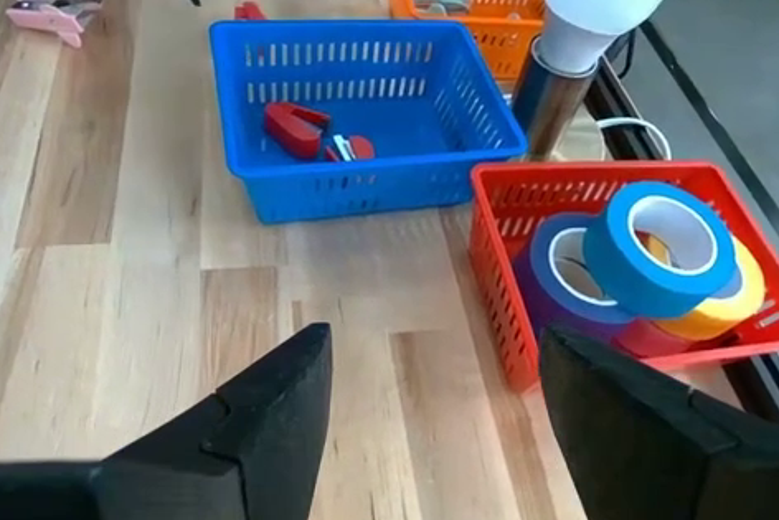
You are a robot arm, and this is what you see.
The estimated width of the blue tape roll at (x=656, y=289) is 2 inches.
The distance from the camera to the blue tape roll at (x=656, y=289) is 9 inches.
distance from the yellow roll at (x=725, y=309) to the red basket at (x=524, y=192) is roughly 4 inches
